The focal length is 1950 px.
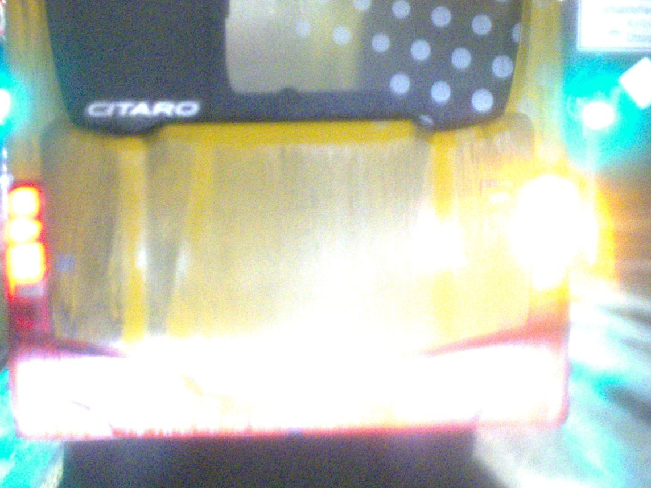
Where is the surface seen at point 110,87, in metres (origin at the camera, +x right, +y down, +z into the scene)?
(-0.89, -0.65, 8.09)

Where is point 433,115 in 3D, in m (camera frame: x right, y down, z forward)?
(0.45, -0.54, 8.17)

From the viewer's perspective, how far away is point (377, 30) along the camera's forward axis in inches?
319

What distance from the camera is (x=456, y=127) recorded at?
27.0ft

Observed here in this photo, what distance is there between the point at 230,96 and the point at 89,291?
3.26ft

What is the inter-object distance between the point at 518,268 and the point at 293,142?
1.08 meters

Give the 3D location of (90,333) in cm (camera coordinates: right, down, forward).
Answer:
(-98, 37, 811)

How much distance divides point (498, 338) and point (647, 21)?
23.3 metres

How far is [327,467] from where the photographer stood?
817 cm

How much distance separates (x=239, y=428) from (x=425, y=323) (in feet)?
2.91

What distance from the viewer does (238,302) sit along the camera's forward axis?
8.11 meters

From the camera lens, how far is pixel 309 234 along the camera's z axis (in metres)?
8.08

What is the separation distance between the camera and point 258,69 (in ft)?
26.5

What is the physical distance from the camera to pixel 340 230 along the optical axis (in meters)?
8.12

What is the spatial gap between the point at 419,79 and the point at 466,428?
1.46 meters

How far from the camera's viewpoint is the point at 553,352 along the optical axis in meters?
8.22

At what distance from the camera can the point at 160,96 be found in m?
8.09

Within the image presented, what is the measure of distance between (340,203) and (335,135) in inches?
11.0
